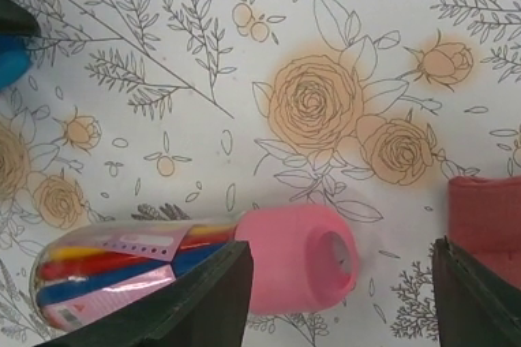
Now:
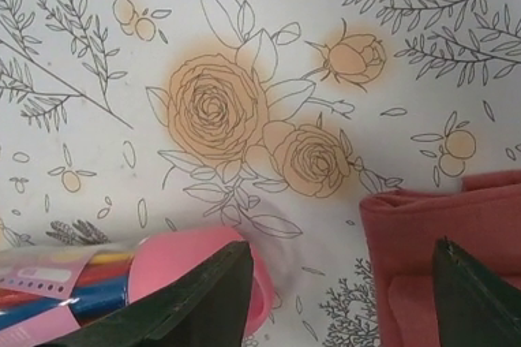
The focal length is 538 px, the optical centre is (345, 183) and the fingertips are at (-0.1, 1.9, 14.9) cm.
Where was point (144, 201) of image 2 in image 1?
[234, 186]
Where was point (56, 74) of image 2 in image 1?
[169, 68]
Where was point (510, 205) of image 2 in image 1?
out of view
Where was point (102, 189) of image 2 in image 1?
[195, 174]
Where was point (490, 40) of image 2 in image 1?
out of view
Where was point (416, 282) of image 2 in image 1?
[492, 258]
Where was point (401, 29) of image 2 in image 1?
[488, 40]
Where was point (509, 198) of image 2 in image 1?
out of view
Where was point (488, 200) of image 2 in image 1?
out of view
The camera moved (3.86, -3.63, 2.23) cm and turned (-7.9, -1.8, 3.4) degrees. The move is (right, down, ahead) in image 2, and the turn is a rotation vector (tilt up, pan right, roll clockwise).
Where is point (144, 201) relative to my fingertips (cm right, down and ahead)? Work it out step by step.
Same point in image 1: (234, 186)
Lens distortion: small
Without the rotation = (234, 186) rotated by (7.9, 1.8, -3.4) degrees = (249, 118)
Disparity in x = 249 − 144 = 105 px
Pixels from centre = 249 − 345 = -96 px
Depth = (focal length × move right − pixels from centre × move ahead) / disparity = (538 × 3.86 − (-96) × 2.23) / 105 = (2076.68 − (-214.08)) / 105 = 2290.76 / 105 = 21.8 cm
Right of the camera = (x − centre x) × depth / focal length = (144 − 345) × 21.8 / 538 = -8.1 cm
Down from the camera = (y − centre y) × depth / focal length = (201 − 183) × 21.8 / 538 = 0.7 cm
From the fingertips = (right, down, depth) − fingertips = (-8.1, 0.7, 21.8) − (-0.1, 1.9, 14.9) = (-8.0, -1.2, 6.9) cm
Between the fingers? no
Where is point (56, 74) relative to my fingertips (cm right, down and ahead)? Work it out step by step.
Same point in image 1: (169, 68)
Lens distortion: small
Without the rotation = (169, 68) rotated by (7.9, 1.8, -3.4) degrees = (172, 0)
Disparity in x = 172 − 56 = 116 px
Pixels from centre = 172 − 345 = -173 px
Depth = (focal length × move right − pixels from centre × move ahead) / disparity = (538 × 3.86 − (-173) × 2.23) / 116 = (2076.68 − (-385.79)) / 116 = 2462.47 / 116 = 21.2 cm
Right of the camera ≈ -11.5 cm
Down from the camera ≈ -4.4 cm
From the fingertips = (right, down, depth) − fingertips = (-11.5, -4.4, 21.2) − (-0.1, 1.9, 14.9) = (-11.4, -6.3, 6.3) cm
Between the fingers? no
